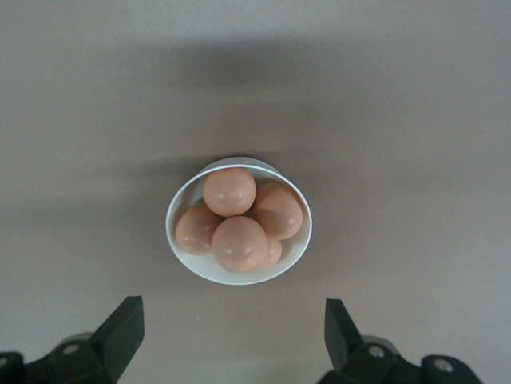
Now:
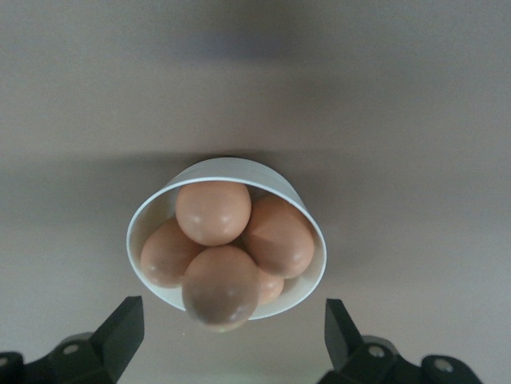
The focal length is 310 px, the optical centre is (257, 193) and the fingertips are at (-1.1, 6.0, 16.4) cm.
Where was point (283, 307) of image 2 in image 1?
[282, 270]
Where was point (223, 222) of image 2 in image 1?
[239, 196]
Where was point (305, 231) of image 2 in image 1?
[296, 203]
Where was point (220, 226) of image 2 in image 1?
[237, 199]
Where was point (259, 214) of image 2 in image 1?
[262, 194]
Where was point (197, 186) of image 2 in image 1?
[219, 173]
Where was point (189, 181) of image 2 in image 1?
[212, 169]
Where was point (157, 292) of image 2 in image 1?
[187, 262]
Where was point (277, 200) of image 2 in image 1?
[274, 184]
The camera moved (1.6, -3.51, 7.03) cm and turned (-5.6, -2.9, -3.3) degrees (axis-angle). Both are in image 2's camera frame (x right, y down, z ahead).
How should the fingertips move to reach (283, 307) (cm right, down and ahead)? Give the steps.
In image 1: (282, 270)
Lens distortion: small
Corrected for the turn = (282, 270) rotated by (5.6, 2.9, 3.3) degrees = (294, 241)
Disparity in y = 241 - 307 = -66 px
Pixels from centre = 241 - 193 = 48 px
Depth = (focal length × move down - pixels from centre × move ahead) / disparity = (310 × (-3.51) - 48 × 7.03) / (-66) = (-1088.1 - 337.44) / (-66) = -1425.54 / (-66) = 21.6 cm
Right of the camera = (x - centre x) × depth / focal length = (283 - 257) × 21.6 / 310 = 1.8 cm
Down from the camera = (y - centre y) × depth / focal length = (307 - 193) × 21.6 / 310 = 7.9 cm
From the fingertips = (right, down, depth) - fingertips = (1.8, 7.9, 21.6) - (-1.1, 6.0, 16.4) = (2.9, 1.9, 5.2) cm
Would the fingertips close on that exact spot? no
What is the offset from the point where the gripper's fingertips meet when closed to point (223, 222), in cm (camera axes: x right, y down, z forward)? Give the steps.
In image 1: (239, 196)
Lens distortion: small
Corrected for the turn = (239, 196) rotated by (5.6, 2.9, 3.3) degrees = (255, 165)
Disparity in y = 165 - 222 = -57 px
Pixels from centre = 165 - 193 = -28 px
Depth = (focal length × move down - pixels from centre × move ahead) / disparity = (310 × (-3.51) - (-28) × 7.03) / (-57) = (-1088.1 - (-196.84)) / (-57) = -891.26 / (-57) = 15.6 cm
Right of the camera = (x - centre x) × depth / focal length = (223 - 257) × 15.6 / 310 = -1.7 cm
Down from the camera = (y - centre y) × depth / focal length = (222 - 193) × 15.6 / 310 = 1.5 cm
From the fingertips = (right, down, depth) - fingertips = (-1.7, 1.5, 15.6) - (-1.1, 6.0, 16.4) = (-0.6, -4.5, -0.8) cm
Would the fingertips close on that exact spot? no
